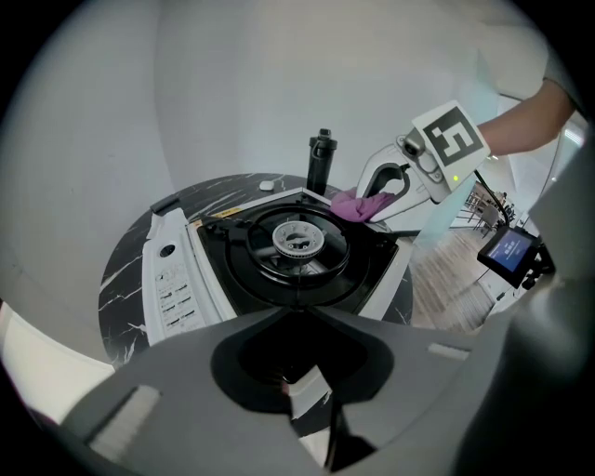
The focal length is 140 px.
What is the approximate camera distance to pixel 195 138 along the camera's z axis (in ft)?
2.05

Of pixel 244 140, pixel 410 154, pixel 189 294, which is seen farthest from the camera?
pixel 244 140

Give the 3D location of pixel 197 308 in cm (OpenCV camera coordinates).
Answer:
(-8.7, 6.2, 10.1)

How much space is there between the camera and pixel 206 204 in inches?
15.48

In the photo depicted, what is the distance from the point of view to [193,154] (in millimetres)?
683

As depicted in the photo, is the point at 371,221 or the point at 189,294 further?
the point at 371,221

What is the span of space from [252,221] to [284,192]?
121 mm

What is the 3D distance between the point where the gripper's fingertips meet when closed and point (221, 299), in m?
0.07

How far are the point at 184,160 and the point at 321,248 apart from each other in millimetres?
1044

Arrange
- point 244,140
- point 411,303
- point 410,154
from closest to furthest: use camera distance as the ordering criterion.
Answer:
1. point 410,154
2. point 411,303
3. point 244,140

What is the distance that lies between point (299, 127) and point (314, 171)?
49.2 cm

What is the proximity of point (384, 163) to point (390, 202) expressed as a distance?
5.8 cm

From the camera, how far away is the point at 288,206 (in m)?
0.23

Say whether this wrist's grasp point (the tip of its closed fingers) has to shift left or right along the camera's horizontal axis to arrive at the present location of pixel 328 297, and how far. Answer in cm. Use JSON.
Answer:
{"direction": "right", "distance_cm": 2.2}

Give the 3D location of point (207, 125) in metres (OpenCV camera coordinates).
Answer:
(-0.508, -0.644, 0.595)

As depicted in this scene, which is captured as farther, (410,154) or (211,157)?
(211,157)

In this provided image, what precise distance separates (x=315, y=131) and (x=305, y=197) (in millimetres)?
711

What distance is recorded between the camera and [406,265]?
6.32 inches

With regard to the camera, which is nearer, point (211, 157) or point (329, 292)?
point (329, 292)

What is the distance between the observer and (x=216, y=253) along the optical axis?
15.3 centimetres

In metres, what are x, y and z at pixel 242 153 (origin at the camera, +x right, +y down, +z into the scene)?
(-0.330, -0.513, 0.747)

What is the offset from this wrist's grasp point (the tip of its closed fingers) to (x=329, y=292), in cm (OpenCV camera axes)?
(2.4, -0.1, 2.0)

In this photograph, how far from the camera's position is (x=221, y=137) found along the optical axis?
0.66m

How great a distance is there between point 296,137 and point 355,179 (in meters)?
0.54

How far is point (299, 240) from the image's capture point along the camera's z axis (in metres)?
0.19

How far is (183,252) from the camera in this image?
14.6 centimetres

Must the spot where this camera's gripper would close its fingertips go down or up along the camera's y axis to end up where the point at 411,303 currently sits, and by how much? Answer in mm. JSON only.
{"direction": "down", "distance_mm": 66}
